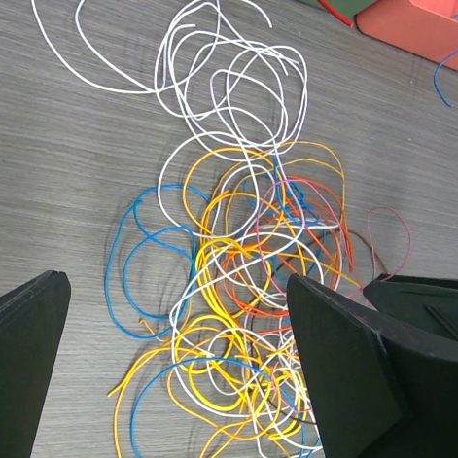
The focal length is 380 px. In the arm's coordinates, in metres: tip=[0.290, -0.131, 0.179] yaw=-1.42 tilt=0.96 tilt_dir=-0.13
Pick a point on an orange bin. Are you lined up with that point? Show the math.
Orange bin: at (425, 28)
Where the gripper would land if lowered vertically: (101, 263)
Offset right in the picture ~ 0.300 m
Offset up in the picture ~ 0.224 m
Picture right, in the arm's axes = (cos(yaw), sin(yaw)) = (cos(-1.42), sin(-1.42)) = (0.150, -0.989)
Picture up, in the arm's axes = (-sin(yaw), cos(yaw)) = (0.989, 0.150)
Move = offset right * picture right + offset up * picture up = 0.300 * (0.150, -0.989) + 0.224 * (0.989, 0.150) = (0.267, -0.263) m
Goal = tip + move = (0.290, -0.131) + (0.267, -0.263) = (0.557, -0.394) m
Length of the move = sqrt(0.267**2 + (-0.263)**2) = 0.375 m
Lined up (within 0.02 m)? 0.375 >= 0.02, so no
